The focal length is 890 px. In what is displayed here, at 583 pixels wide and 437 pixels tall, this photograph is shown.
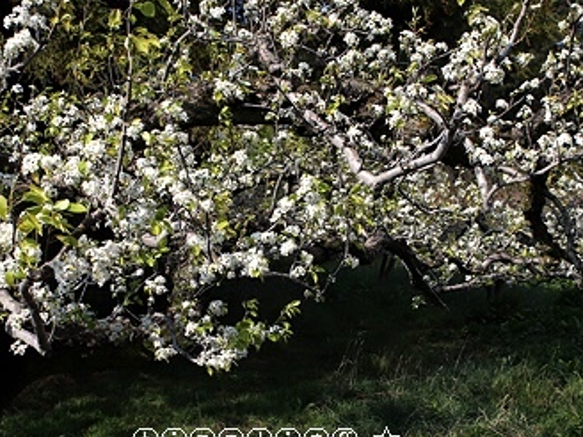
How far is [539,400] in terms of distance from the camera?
920cm

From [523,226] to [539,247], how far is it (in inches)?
61.0

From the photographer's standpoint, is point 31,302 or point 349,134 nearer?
point 31,302

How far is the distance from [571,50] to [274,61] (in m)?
2.51

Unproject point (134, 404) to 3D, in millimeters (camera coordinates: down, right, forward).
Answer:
(1903, -1608, 9419)

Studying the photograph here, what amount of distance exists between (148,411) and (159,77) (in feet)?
12.7

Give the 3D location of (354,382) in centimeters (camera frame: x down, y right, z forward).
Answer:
(178, 69, 976)

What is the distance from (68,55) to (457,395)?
207 inches

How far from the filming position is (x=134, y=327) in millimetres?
5094

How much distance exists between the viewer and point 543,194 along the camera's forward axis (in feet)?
24.5

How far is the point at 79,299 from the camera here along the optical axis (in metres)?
5.50

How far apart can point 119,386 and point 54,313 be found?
5.72 meters

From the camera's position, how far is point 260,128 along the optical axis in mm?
7125

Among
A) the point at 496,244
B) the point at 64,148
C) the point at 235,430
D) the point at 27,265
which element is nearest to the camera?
the point at 27,265

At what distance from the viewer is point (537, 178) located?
718 cm

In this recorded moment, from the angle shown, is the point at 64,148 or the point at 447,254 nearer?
the point at 64,148

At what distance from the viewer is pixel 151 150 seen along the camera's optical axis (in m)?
6.07

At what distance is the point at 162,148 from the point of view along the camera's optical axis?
5.88 m

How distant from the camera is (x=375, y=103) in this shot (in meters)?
7.81

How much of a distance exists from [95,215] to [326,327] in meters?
7.81

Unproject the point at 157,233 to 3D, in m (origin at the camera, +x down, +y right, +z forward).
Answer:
(0.07, -0.63, 4.25)

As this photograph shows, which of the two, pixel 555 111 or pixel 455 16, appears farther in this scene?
pixel 455 16

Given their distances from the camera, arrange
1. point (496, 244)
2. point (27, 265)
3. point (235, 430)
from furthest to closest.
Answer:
1. point (496, 244)
2. point (235, 430)
3. point (27, 265)
